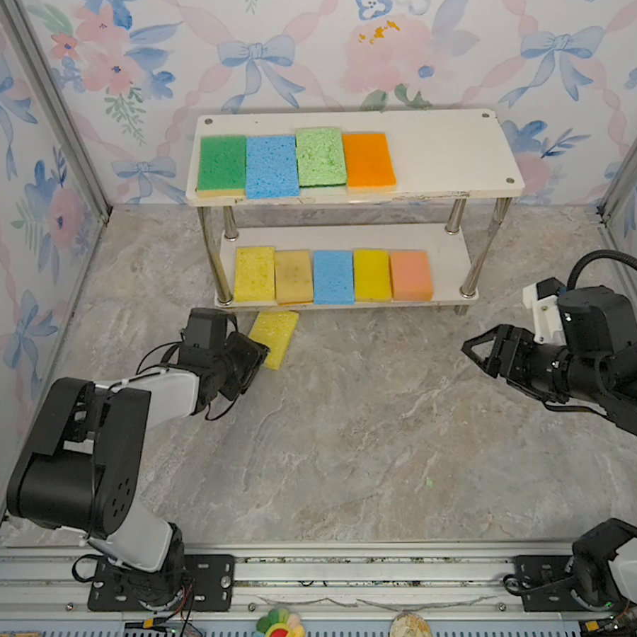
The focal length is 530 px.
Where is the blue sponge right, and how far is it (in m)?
(333, 271), 1.019 m
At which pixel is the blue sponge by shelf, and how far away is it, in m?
(272, 166), 0.782 m
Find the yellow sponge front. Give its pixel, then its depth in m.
(372, 279), 1.001 m
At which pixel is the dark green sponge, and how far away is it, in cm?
(221, 167), 77.0 cm
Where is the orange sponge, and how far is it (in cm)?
(369, 167), 77.8 cm
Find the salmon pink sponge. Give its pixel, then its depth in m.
(411, 272), 1.012 m
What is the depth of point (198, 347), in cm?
76.1
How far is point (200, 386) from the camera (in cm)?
69.4
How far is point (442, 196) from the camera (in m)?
0.780
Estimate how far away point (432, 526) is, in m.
0.808
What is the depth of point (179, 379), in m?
0.650
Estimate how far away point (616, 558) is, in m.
0.636
